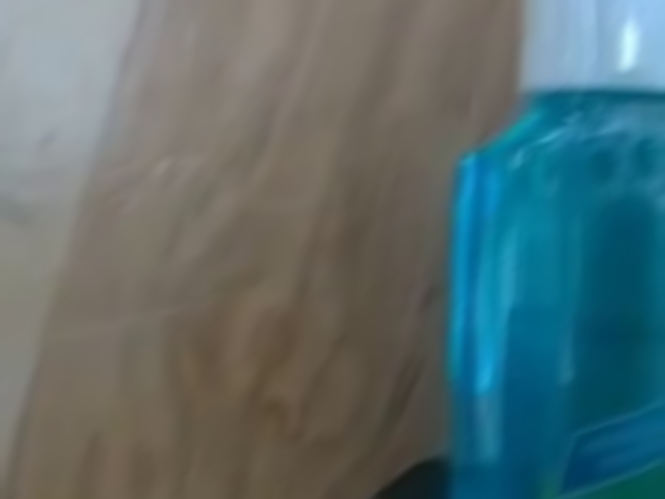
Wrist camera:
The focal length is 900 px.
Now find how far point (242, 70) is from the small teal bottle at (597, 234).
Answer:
0.039 meters.
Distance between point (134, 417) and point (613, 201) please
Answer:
0.053 meters.
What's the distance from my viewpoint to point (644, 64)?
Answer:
0.076 meters.
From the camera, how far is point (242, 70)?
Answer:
0.093 meters.
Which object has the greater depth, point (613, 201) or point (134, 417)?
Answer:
Point (134, 417).
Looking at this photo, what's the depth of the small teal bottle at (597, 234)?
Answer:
0.076 meters.
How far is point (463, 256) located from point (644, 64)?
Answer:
0.024 meters.
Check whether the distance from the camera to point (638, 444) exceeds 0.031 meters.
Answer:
Yes.
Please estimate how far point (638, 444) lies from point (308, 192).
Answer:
0.041 meters.
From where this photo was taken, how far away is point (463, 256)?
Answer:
0.084 meters.
